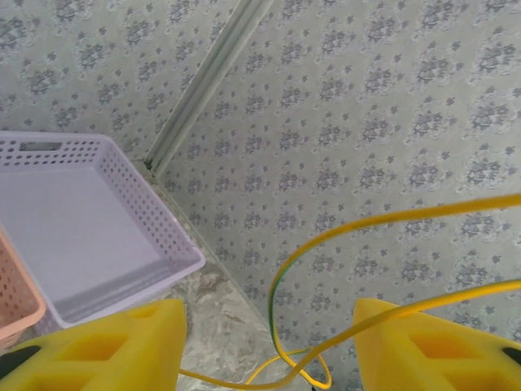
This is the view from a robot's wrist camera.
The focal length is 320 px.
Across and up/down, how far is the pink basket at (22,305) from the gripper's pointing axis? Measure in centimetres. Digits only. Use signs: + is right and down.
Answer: -28.7, 20.3
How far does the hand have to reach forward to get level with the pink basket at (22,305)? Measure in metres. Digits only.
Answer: 0.206
